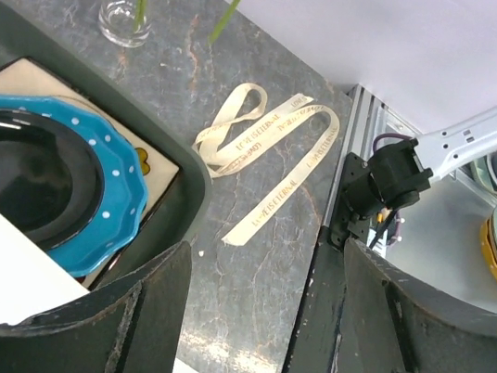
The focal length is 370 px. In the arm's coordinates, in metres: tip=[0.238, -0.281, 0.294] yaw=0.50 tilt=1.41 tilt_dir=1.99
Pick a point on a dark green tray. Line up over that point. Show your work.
Dark green tray: pixel (11, 35)
Where the gripper would land: (139, 342)
Error right in the picture ≈ -0.196 m
Error up in the picture ≈ 0.298 m
Picture right, in the arm's axes = (cos(yaw), sin(yaw)) = (cos(0.50), sin(0.50)) = (0.878, 0.479)
Picture up, in the arm's axes = (-sin(yaw), cos(yaw)) = (-0.479, 0.878)
Move = error right × picture right + error up × picture up = -0.196 × (0.878, 0.479) + 0.298 × (-0.479, 0.878) = (-0.315, 0.168) m
Target = tip + move = (0.238, -0.281) + (-0.315, 0.168) = (-0.077, -0.113) m
Length of the move = √((-0.315)² + 0.168²) = 0.357 m
Lined up to begin with (within 0.02 m)? 0.357 ≥ 0.02, so no
